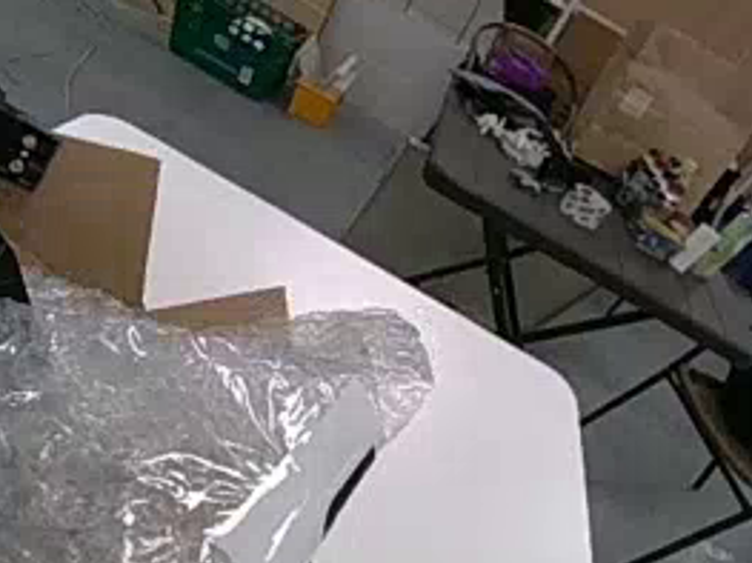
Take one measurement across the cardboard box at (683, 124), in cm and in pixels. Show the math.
Real size ≈ 37.9 cm
Opposite edges: (598, 77), (736, 153)
Size in pixels = sqrt((736 - 598)^2 + (153 - 77)^2) = 158 px
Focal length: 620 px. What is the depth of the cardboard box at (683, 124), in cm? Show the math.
Depth = focal length * real size / size in pixels = 620 * 37.9 / 158 = 148.7 cm
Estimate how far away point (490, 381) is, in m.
0.633
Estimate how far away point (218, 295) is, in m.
0.543
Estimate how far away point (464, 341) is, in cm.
66.3
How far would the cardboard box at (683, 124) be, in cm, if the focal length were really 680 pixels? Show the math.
Depth = focal length * real size / size in pixels = 680 * 37.9 / 158 = 163.1 cm
